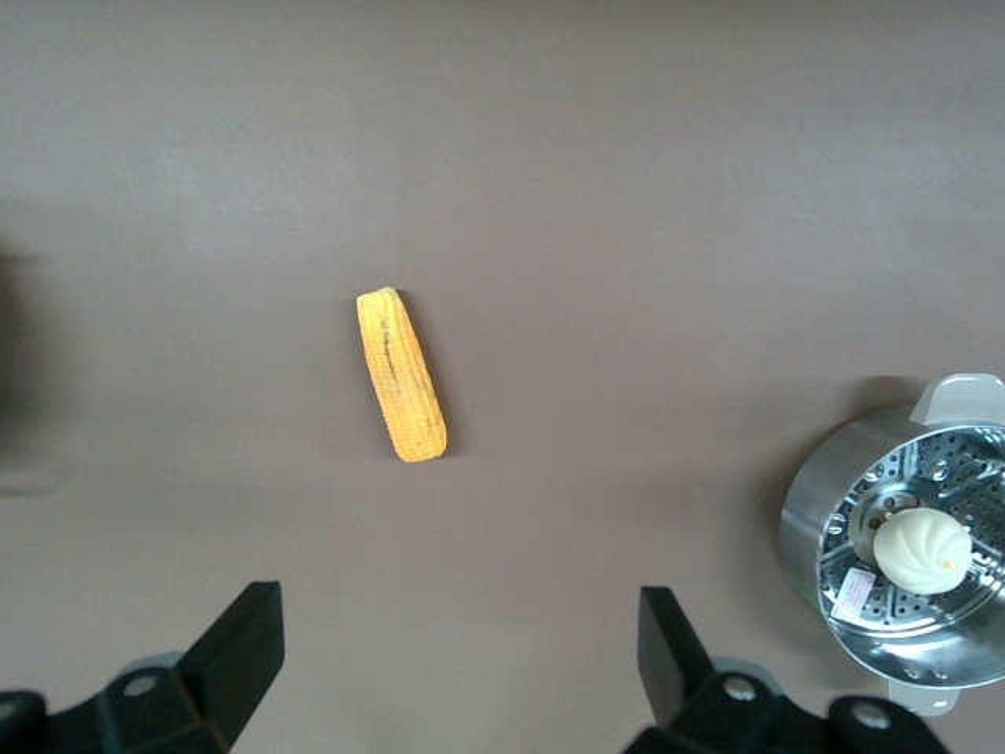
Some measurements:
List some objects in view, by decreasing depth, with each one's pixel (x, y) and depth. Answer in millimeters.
1. metal steamer pot: [944, 453], 568 mm
2. yellow corn cob: [399, 376], 514 mm

